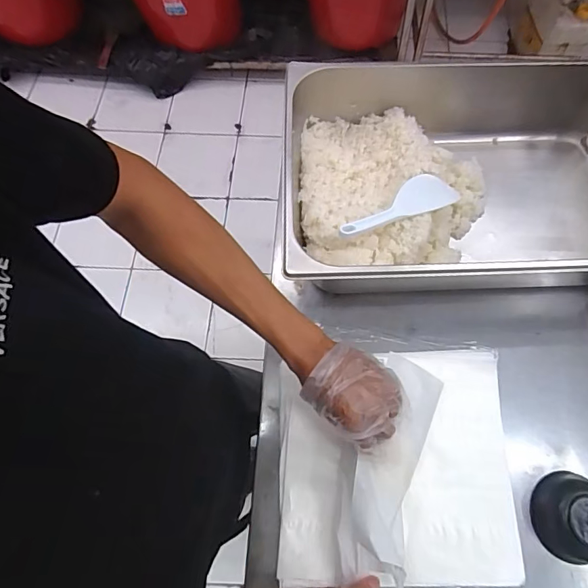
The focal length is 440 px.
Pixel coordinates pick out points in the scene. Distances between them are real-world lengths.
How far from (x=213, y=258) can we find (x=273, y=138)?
1.476m

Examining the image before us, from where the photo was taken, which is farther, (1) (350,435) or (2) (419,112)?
(2) (419,112)

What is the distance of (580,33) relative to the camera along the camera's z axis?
1.485 meters

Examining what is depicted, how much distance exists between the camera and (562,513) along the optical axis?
0.503 m

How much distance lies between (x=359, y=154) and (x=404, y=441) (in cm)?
42.1

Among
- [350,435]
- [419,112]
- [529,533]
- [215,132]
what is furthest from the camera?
[215,132]

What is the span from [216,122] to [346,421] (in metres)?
1.616

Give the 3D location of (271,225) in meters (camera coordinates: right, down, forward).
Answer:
(-0.078, -0.267, 1.673)

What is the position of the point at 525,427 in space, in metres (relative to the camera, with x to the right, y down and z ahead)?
(0.299, 0.169, 0.553)

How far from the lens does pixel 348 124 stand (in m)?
0.667

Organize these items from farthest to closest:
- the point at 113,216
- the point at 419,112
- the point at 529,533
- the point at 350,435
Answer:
the point at 419,112
the point at 529,533
the point at 350,435
the point at 113,216

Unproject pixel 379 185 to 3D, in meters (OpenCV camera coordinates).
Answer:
(0.132, -0.167, 0.644)

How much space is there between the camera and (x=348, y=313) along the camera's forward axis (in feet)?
2.056

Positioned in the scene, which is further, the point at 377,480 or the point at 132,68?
the point at 132,68

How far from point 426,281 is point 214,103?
5.020 feet

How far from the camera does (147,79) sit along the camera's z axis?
182.7 centimetres

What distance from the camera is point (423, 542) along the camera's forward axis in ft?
1.720

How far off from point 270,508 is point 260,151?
5.127 ft

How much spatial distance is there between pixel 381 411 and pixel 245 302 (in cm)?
18.0

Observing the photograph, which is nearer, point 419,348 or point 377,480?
point 377,480

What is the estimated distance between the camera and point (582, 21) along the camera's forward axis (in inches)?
57.95

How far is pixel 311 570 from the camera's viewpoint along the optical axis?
0.514 m

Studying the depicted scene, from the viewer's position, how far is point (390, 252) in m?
0.572
